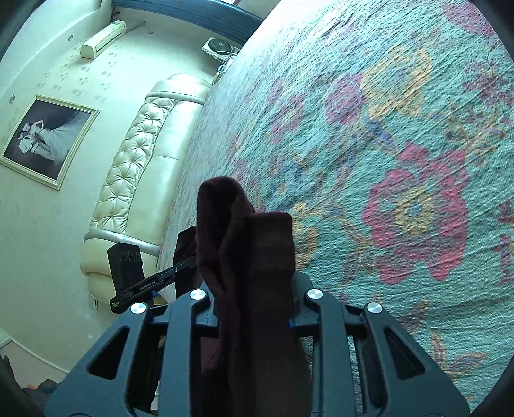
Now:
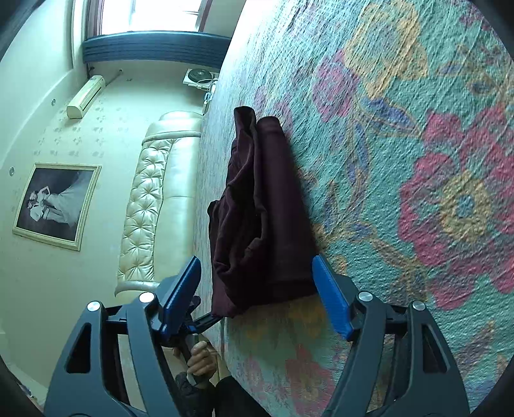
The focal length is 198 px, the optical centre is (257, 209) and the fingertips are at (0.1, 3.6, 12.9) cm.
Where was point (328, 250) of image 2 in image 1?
[303, 222]
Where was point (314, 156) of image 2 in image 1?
[311, 147]
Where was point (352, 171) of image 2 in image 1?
[340, 167]
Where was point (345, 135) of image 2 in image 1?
[342, 139]
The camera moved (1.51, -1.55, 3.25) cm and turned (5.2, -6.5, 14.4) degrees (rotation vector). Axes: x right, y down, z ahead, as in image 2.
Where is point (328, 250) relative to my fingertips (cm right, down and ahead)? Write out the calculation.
Match in image 1: (303, 222)
Lens distortion: too large to triangulate
Depth by eye: about 13.2 cm
Right of the camera: about 5.1 cm
Down from the camera: about 2.9 cm
Offset = (right, down, depth) - fingertips = (5.1, 2.9, 13.2) - (0.1, 3.6, 12.9) = (5.0, -0.7, 0.3) cm
Would closing now pinch that exact spot? maybe
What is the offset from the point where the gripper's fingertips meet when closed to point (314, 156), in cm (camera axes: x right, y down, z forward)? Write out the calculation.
Match in image 1: (311, 147)
Lens distortion: small
With the camera's turn undone = (311, 147) rotated by (-5.2, 6.5, -14.4) degrees = (319, 150)
Parallax in y = 150 - 156 = -6 px, too small to triangulate
Depth by eye: about 15.5 cm
Right of the camera: about 4.8 cm
Down from the camera: about -4.4 cm
Offset = (right, down, depth) - fingertips = (4.8, -4.4, 15.5) - (0.1, 3.6, 12.9) = (4.7, -8.0, 2.6) cm
Would closing now pinch that exact spot? no
